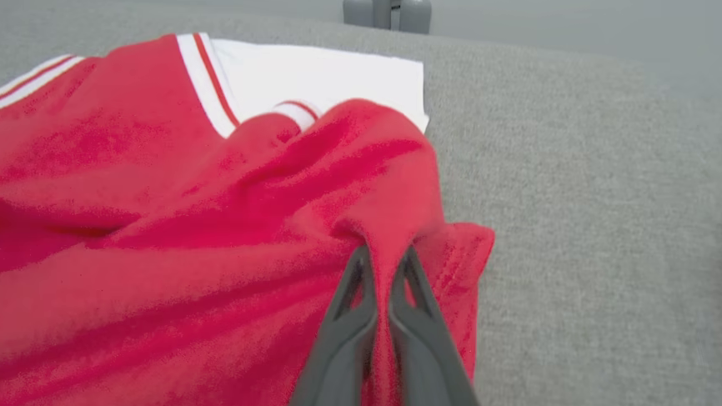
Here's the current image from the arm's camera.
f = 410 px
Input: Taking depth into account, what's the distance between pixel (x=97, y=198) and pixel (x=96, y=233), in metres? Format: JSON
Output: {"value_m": 0.013}
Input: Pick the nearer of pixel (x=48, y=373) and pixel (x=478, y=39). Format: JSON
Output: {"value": "pixel (x=48, y=373)"}
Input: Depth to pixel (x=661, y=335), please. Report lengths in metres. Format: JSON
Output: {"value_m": 0.140}
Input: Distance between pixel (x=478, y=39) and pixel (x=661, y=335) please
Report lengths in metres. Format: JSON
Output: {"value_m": 0.477}
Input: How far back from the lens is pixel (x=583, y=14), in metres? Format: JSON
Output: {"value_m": 0.481}
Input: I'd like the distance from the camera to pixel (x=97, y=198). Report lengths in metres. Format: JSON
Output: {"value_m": 0.153}
